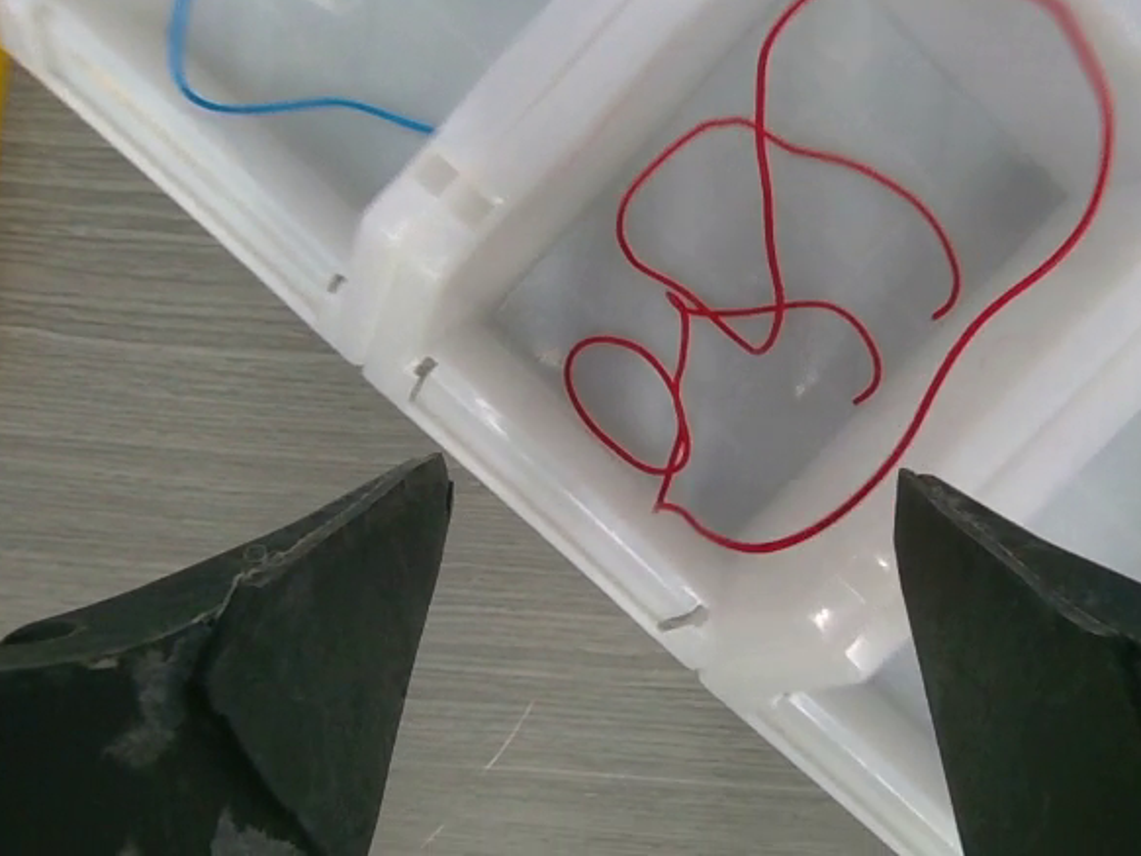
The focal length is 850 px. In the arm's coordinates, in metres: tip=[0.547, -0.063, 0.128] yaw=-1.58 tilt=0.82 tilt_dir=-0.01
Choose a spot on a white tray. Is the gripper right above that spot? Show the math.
White tray: at (437, 171)
Going straight down, the gripper lands at: (673, 424)
Error right in the picture ~ -0.046 m
Error up in the picture ~ 0.059 m
Picture right, in the arm's axes = (cos(yaw), sin(yaw)) = (cos(-1.58), sin(-1.58)) = (-0.009, -1.000)
Picture up, in the arm's axes = (-sin(yaw), cos(yaw)) = (1.000, -0.009)
Move = error right * picture right + error up * picture up = -0.046 * (-0.009, -1.000) + 0.059 * (1.000, -0.009) = (0.059, 0.045) m
New position = tip + move = (0.547, -0.063) + (0.059, 0.045) = (0.606, -0.018) m
Length of the move = sqrt(0.059**2 + 0.045**2) = 0.074 m
Lined up (within 0.02 m)? 0.074 >= 0.02, so no
